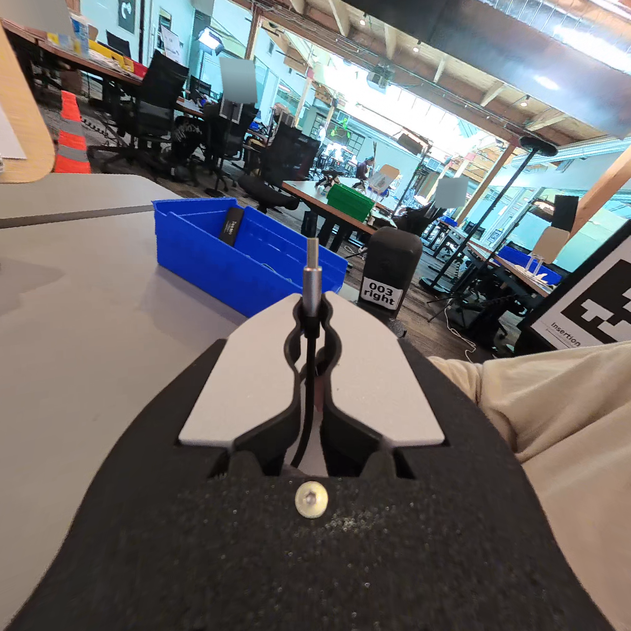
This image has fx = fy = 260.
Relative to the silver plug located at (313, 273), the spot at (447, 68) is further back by 488.9 centimetres.
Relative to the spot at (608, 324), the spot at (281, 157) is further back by 204.7 centimetres.
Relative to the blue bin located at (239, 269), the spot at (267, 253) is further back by 19.0 centimetres.
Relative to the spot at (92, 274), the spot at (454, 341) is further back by 233.2 centimetres.
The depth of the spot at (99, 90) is 399.5 centimetres.
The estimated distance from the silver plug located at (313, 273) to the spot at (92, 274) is 40.3 centimetres.
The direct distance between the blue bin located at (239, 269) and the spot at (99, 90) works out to 582.7 centimetres.
